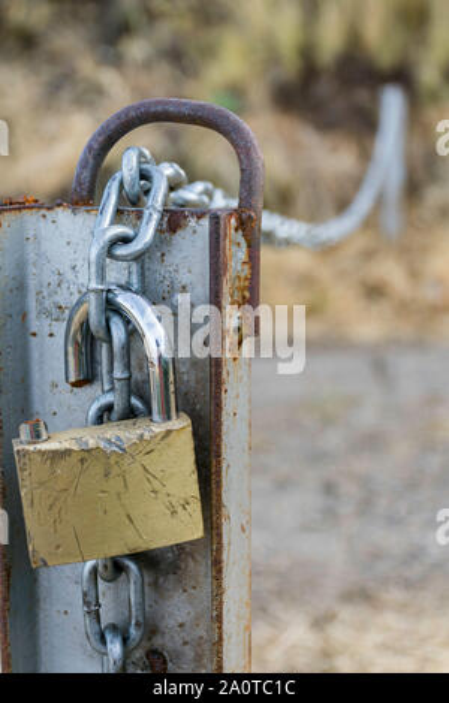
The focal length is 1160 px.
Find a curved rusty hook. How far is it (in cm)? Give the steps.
Pixel: (183, 117)
Edges: (101, 124), (262, 187)
Size in the image = √((262 − 101)² + (187 − 124)²) = 173 px
True size ≈ 5.1 cm
Depth = focal length × true size / size in the image = 1160 × 5.1 / 173 = 34.2 cm
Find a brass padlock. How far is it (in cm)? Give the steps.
Pixel: (112, 462)
Edges: (89, 558), (148, 304)
Size in the image = √((148 − 89)² + (558 − 304)²) = 261 px
True size ≈ 7.0 cm
Depth = focal length × true size / size in the image = 1160 × 7.0 / 261 = 31.1 cm
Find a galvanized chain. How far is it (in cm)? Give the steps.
Pixel: (118, 362)
Edges: (110, 667), (132, 147)
Size in the image = √((132 − 110)² + (667 − 147)²) = 520 px
True size ≈ 14.3 cm
Depth = focal length × true size / size in the image = 1160 × 14.3 / 520 = 31.9 cm
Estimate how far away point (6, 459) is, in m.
0.337
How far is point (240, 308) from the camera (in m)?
0.331
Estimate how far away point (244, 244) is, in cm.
32.6
